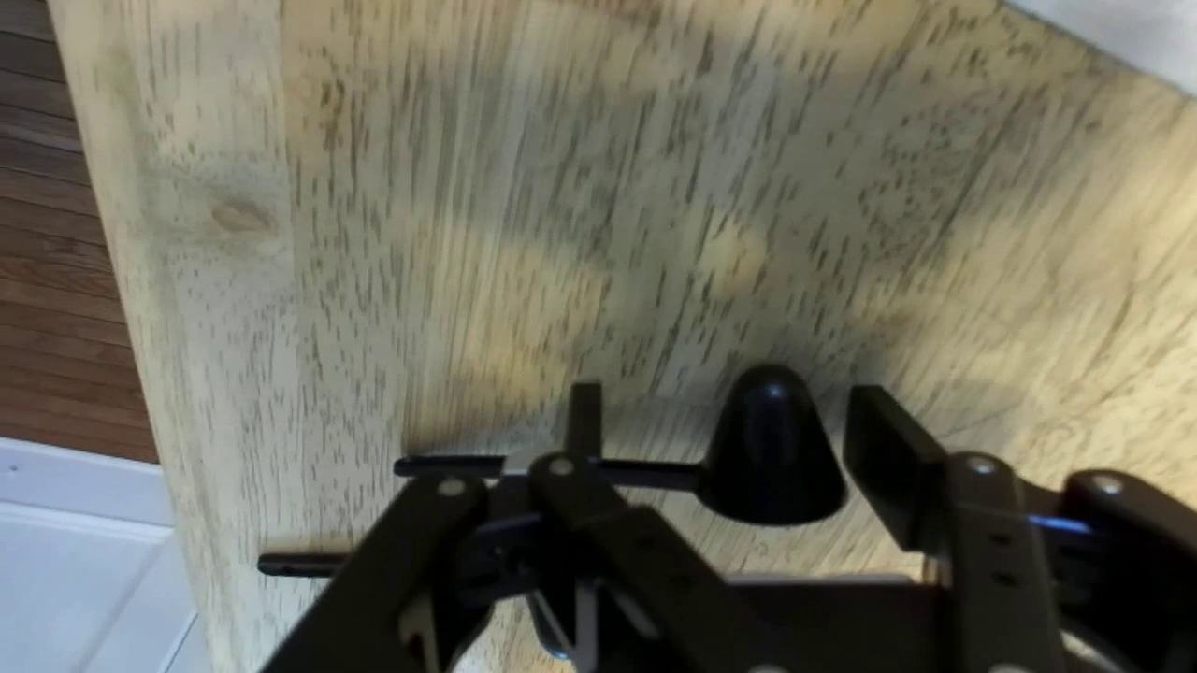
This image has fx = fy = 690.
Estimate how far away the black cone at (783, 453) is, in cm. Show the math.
Actual size ≈ 3.3 cm
Edge pixels: (755, 524), (808, 392)
Size in pixels = √((808 - 755)² + (524 - 392)²) = 142 px
Depth = focal length × actual size / size in pixels = 690 × 3.3 / 142 = 16.0 cm
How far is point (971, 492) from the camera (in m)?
0.112
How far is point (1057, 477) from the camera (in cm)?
18.2
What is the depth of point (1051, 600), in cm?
8.4
